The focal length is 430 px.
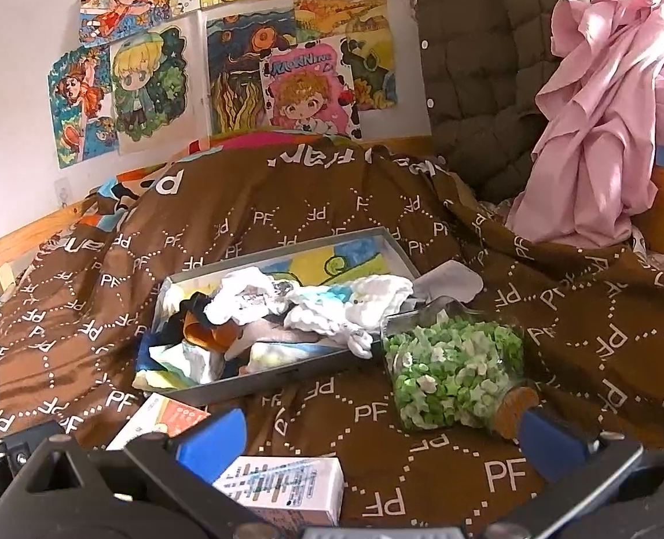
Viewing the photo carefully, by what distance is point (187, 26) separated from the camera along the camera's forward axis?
1.062 m

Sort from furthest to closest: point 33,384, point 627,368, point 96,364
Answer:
1. point 96,364
2. point 33,384
3. point 627,368

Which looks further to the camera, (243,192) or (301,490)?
(243,192)

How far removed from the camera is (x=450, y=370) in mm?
344

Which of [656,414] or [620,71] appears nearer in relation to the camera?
[656,414]

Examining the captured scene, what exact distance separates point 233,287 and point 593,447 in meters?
0.417

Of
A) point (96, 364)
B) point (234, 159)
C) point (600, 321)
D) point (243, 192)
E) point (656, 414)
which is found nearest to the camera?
point (656, 414)

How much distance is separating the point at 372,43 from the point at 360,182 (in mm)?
601

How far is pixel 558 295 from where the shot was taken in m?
0.403

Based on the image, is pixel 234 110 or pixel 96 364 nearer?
pixel 96 364

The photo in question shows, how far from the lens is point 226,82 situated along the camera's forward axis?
44.10 inches

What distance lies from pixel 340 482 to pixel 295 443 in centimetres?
7.3

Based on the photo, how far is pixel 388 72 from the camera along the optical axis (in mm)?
1110

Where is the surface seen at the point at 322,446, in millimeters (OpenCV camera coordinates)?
(-11, 154, 355)

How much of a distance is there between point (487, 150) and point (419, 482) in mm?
635

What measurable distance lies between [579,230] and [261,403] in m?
0.415

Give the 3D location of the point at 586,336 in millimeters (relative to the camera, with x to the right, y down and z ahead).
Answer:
(232, 59, 340)

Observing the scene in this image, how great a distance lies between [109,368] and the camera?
1.622 feet

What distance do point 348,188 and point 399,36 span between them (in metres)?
0.644

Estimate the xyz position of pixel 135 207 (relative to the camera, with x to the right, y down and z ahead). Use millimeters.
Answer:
(-398, -130, 796)

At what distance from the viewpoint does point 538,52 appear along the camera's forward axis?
1.936 feet

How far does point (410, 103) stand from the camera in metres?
1.138

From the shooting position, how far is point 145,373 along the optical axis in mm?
449
